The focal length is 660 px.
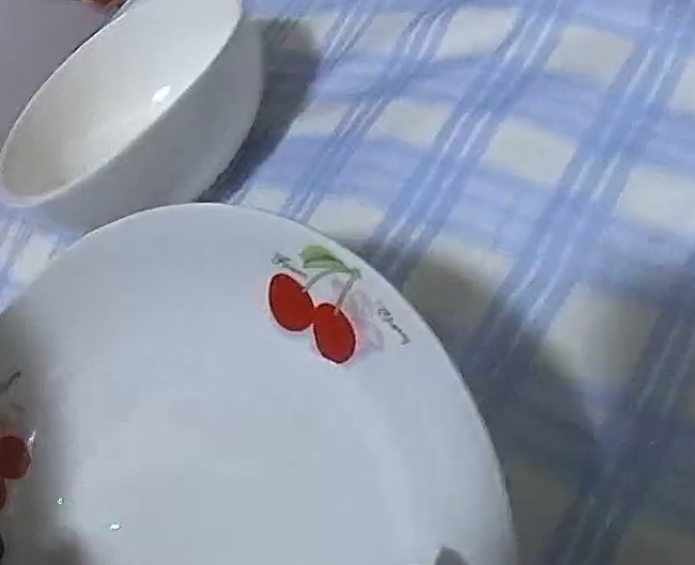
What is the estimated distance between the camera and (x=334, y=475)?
14.6cm

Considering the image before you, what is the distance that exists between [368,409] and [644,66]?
0.17m

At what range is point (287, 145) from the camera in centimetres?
28.6

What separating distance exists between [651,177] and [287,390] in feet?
0.44

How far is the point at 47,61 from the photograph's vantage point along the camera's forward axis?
3.738 ft

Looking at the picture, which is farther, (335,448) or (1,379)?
(1,379)

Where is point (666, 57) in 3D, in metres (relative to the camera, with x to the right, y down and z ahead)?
(0.113, -0.091, 0.218)

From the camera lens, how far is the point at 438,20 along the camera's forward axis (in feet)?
0.91

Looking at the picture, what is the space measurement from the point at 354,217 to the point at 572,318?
0.09 metres

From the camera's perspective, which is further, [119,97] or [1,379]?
[119,97]

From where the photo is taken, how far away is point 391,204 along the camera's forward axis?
233 mm

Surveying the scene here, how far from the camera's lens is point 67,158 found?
321 mm

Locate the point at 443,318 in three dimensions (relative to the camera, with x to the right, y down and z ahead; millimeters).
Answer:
(30, 11, 206)

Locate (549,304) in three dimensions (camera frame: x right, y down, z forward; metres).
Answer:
(0.061, 0.006, 0.193)

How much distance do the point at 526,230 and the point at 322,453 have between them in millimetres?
104

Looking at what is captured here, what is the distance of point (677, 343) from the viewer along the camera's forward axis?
167 mm

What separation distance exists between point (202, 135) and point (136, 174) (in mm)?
30

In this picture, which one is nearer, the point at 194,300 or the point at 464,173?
the point at 194,300

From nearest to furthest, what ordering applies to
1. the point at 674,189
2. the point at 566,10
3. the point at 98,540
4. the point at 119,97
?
the point at 98,540
the point at 674,189
the point at 566,10
the point at 119,97

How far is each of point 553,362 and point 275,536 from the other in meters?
0.09

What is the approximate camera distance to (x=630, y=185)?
0.20 metres

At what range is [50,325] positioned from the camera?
0.582ft

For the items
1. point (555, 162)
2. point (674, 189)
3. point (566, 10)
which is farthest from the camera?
point (566, 10)
